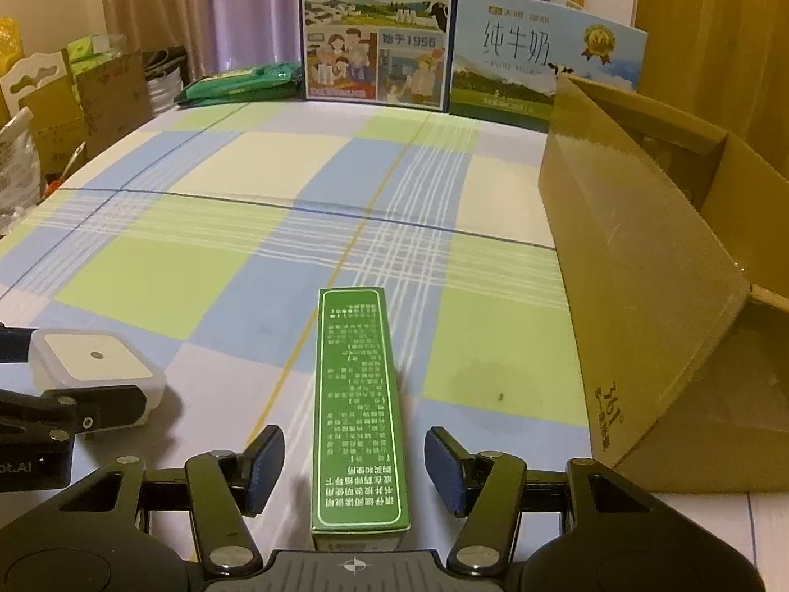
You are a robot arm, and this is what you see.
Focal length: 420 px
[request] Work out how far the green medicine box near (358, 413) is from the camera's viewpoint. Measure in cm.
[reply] It's 13.4 centimeters away.
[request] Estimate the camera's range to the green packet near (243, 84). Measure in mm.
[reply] Roughly 565 millimeters.
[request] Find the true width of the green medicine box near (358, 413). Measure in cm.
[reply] Something like 2.8 centimeters.
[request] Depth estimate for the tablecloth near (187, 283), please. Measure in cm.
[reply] 28.7 centimeters or so.
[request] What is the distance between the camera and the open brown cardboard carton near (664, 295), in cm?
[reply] 13.6 centimeters from the camera.
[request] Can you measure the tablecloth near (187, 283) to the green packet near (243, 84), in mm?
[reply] I get 457 millimeters.
